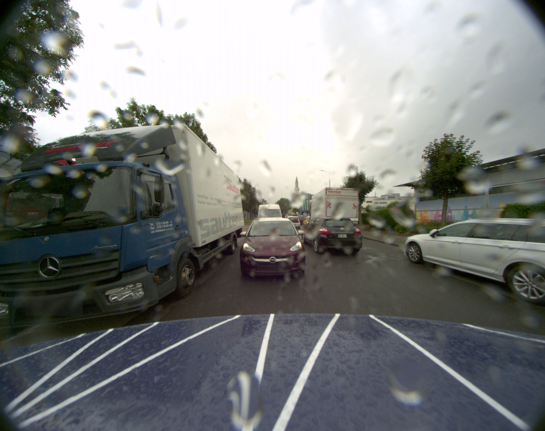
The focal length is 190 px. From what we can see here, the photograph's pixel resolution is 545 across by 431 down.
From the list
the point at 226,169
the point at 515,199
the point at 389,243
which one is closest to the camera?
the point at 226,169

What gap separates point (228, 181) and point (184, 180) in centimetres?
389

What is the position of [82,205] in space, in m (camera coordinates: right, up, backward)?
(-3.91, 0.21, -3.99)

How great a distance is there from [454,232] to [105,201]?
26.9ft

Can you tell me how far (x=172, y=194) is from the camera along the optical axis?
12.6 ft

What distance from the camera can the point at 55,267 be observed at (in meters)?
2.42

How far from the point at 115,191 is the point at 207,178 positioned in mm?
2102

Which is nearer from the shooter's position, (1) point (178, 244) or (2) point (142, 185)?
(2) point (142, 185)

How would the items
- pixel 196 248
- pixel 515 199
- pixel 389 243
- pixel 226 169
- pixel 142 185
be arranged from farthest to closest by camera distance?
1. pixel 515 199
2. pixel 389 243
3. pixel 226 169
4. pixel 196 248
5. pixel 142 185

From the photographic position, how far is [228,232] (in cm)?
695

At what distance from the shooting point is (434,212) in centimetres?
1982

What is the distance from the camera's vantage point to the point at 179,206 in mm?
4127

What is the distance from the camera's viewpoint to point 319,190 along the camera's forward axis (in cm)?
1519

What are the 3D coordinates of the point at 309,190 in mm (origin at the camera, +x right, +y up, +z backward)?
(2889, 1966, -14994)

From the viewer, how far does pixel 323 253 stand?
6.93 meters

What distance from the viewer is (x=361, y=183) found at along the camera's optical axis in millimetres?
23389

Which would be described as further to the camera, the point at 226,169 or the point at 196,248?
the point at 226,169

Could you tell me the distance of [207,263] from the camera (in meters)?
5.03

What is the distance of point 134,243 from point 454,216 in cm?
2384

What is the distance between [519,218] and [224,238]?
1136cm

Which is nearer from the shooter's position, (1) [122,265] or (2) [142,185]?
(1) [122,265]

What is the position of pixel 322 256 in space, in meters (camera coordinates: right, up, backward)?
(1.85, -1.51, -7.14)

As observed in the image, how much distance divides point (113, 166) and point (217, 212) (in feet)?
10.6
